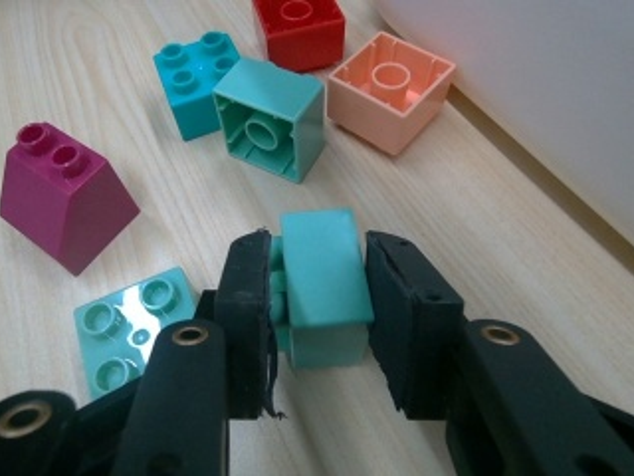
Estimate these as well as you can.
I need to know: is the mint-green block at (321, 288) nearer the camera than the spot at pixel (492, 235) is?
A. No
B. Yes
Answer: B.
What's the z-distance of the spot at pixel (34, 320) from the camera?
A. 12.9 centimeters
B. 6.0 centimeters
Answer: A.
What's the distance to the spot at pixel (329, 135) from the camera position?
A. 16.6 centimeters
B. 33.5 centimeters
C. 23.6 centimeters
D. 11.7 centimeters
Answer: A.
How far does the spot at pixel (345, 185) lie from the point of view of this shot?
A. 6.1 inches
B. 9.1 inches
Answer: A.
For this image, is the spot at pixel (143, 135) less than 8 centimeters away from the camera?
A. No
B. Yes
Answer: A.
